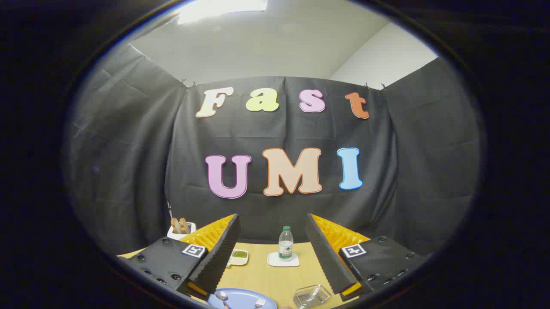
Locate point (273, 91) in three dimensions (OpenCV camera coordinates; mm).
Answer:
(-37, -600, 948)

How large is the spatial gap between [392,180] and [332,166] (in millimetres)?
478

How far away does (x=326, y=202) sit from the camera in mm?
750

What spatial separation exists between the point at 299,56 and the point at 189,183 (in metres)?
2.248

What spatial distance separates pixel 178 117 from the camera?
92.7 cm

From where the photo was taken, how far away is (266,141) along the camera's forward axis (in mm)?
853

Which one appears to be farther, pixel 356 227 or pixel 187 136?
pixel 187 136

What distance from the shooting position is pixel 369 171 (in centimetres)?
77.6

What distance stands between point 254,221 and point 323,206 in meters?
0.416

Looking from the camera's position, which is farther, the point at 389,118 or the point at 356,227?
the point at 389,118

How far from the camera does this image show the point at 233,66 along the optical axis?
1.573 metres

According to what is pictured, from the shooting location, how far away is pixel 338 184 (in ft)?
2.536

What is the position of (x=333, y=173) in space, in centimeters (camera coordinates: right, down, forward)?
(33.3, 8.9, 79.3)

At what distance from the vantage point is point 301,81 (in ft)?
3.196

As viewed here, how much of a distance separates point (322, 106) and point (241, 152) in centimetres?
67.0

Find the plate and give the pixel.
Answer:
[242,298]

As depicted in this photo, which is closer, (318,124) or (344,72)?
(318,124)

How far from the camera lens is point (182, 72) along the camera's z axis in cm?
138.2
